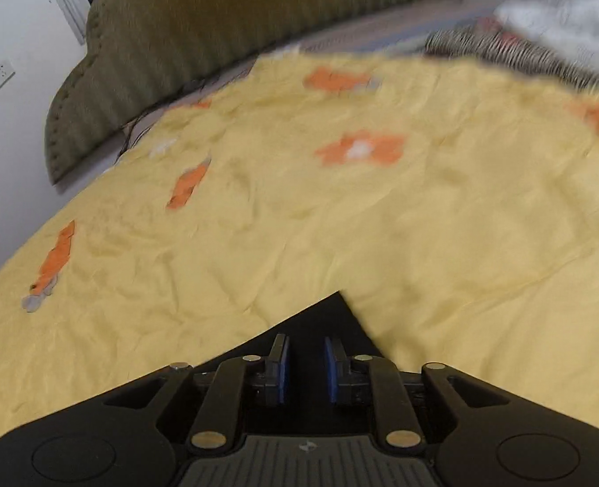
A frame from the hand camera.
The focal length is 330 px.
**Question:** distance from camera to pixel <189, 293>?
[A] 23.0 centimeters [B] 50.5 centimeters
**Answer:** A

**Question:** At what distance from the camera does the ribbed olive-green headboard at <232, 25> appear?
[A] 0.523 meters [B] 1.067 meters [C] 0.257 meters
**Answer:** B

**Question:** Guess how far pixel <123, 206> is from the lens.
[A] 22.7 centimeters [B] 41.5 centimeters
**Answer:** B

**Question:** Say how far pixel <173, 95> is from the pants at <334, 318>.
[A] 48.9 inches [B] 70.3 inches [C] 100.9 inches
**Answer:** A

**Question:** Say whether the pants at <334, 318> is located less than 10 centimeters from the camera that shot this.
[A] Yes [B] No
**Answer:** B

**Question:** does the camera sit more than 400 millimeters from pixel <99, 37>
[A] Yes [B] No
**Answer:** A

